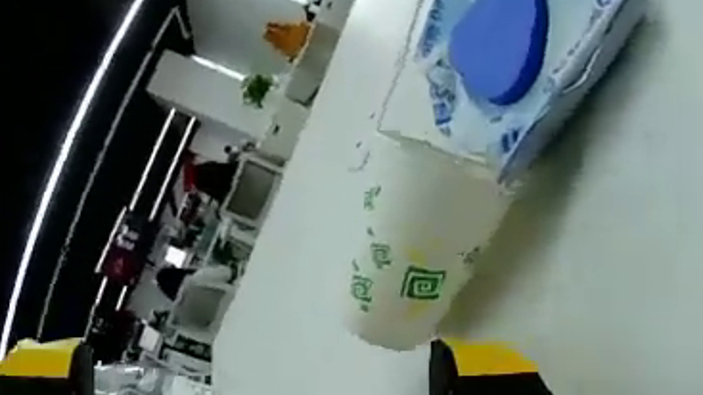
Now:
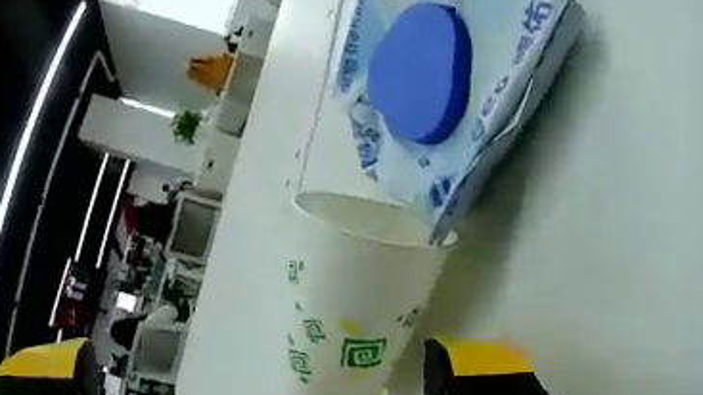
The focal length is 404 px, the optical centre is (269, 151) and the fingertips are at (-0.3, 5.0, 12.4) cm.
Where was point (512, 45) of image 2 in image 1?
[585, 16]
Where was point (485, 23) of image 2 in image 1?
out of view
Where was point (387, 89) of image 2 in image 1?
[468, 53]
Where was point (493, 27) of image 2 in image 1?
[569, 1]
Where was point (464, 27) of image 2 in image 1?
[544, 0]
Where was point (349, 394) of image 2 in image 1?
[402, 329]
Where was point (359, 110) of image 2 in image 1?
[438, 72]
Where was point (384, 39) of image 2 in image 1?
[468, 9]
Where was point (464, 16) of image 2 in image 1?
out of view
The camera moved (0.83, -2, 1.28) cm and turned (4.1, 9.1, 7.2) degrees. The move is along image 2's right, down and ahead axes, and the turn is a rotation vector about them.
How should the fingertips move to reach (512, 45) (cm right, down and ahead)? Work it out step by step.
In image 1: (585, 16)
Lens distortion: too large to triangulate
Depth by eye ≈ 13.4 cm
Right of the camera ≈ 9.5 cm
Down from the camera ≈ -4.2 cm
From the fingertips = (right, down, depth) - fingertips = (9.5, -4.2, 13.4) - (-0.3, 5.0, 12.4) = (9.8, -9.2, 1.0) cm
Would closing now pinch that exact spot? no
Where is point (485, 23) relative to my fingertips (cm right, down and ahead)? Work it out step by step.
In image 1: out of view, so can't triangulate
Depth by eye ≈ 15.6 cm
Right of the camera ≈ 9.7 cm
Down from the camera ≈ -5.7 cm
From the fingertips = (right, down, depth) - fingertips = (9.7, -5.7, 15.6) - (-0.3, 5.0, 12.4) = (10.0, -10.7, 3.2) cm
Would closing now pinch that exact spot? no
